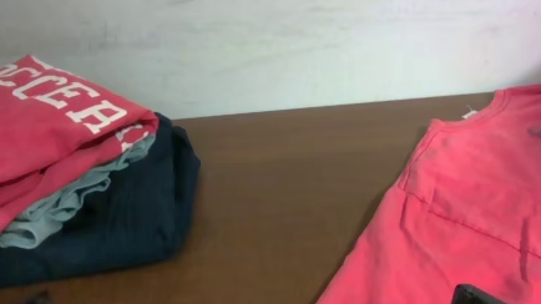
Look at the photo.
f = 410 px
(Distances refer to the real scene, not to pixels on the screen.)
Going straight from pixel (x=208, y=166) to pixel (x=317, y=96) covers 0.23m.
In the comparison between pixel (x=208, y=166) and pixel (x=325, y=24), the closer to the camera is pixel (x=208, y=166).
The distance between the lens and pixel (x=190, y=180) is 0.44m.
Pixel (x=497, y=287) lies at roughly 0.31m from the camera.
